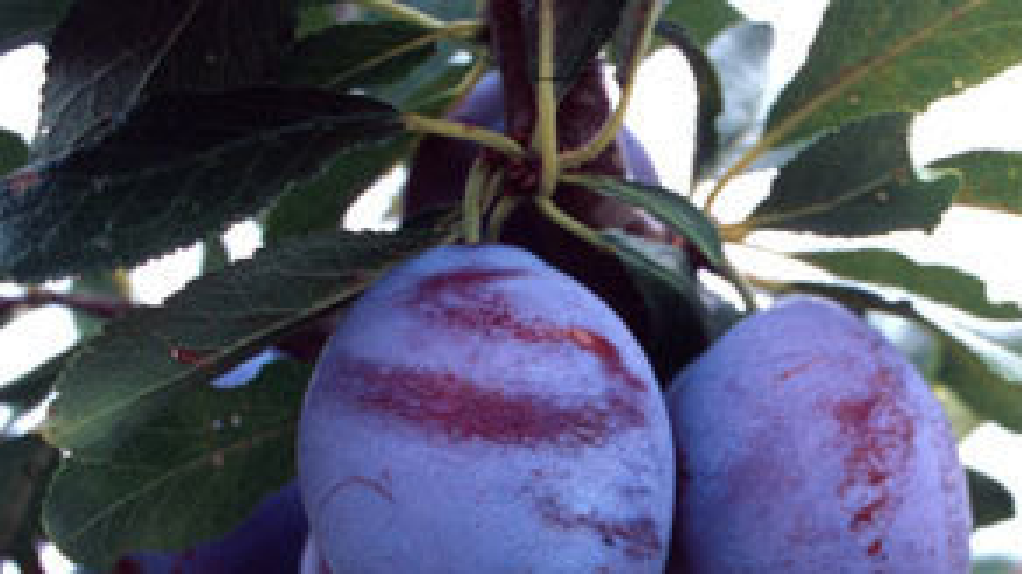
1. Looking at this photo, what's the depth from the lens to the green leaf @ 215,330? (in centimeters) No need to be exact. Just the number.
29
